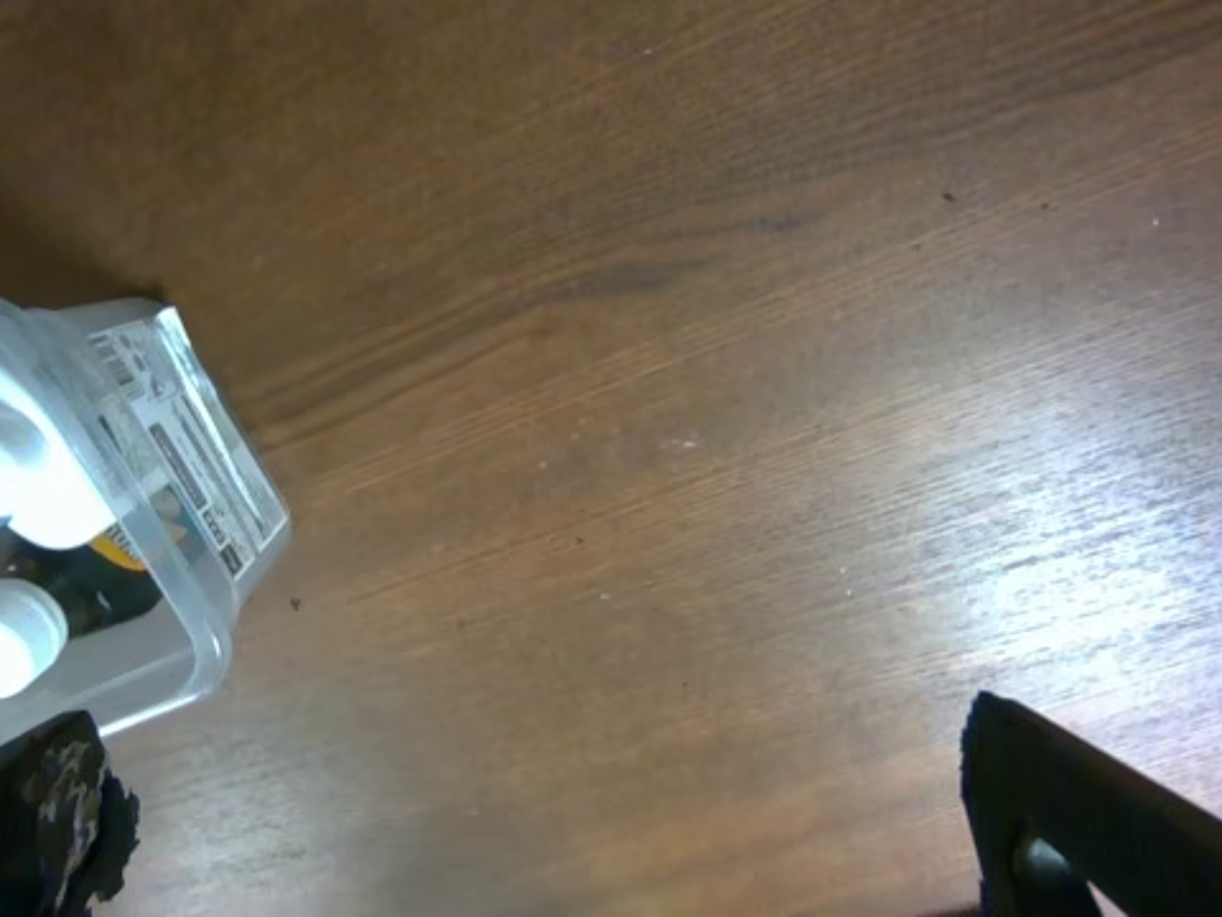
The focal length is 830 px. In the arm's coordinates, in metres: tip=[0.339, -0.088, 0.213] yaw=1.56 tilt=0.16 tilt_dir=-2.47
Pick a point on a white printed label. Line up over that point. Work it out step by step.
White printed label: at (182, 444)
Going straight down, the gripper lands at: (566, 371)
Gap right in the picture ≈ -0.127 m
Gap up in the picture ≈ -0.017 m
Picture right, in the arm's axes = (cos(yaw), sin(yaw)) = (cos(1.56), sin(1.56)) = (0.011, 1.000)
Picture up, in the arm's axes = (-sin(yaw), cos(yaw)) = (-1.000, 0.011)
Move = gap right × picture right + gap up × picture up = -0.127 × (0.011, 1.000) + (-0.017) × (-1.000, 0.011) = (0.016, -0.127) m
Goal = tip + move = (0.339, -0.088) + (0.016, -0.127) = (0.355, -0.215) m
Length of the move = √(0.016² + (-0.127)²) = 0.128 m
Already lined up (within 0.02 m)? 0.128 ≥ 0.02, so no
